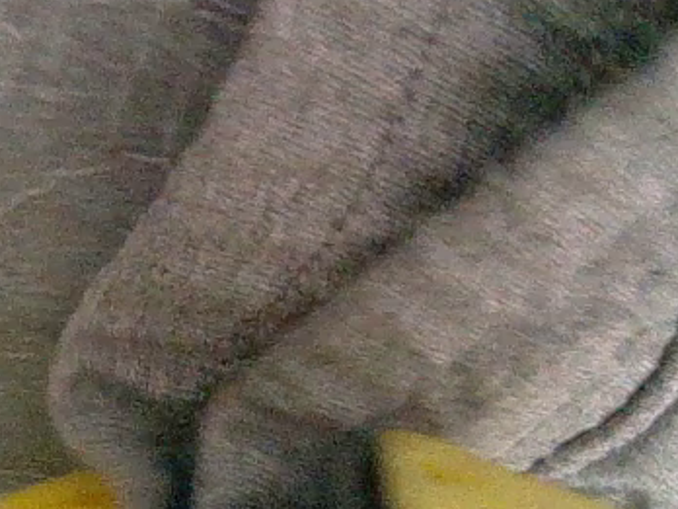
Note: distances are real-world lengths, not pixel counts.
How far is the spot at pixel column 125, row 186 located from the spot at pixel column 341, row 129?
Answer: 2.3 centimetres
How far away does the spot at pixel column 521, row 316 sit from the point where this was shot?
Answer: 8.8 centimetres
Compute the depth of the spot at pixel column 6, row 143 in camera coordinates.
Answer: 7.2 centimetres
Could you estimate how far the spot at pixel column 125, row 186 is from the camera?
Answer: 7.8 centimetres
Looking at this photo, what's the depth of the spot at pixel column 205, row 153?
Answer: 7.6 centimetres
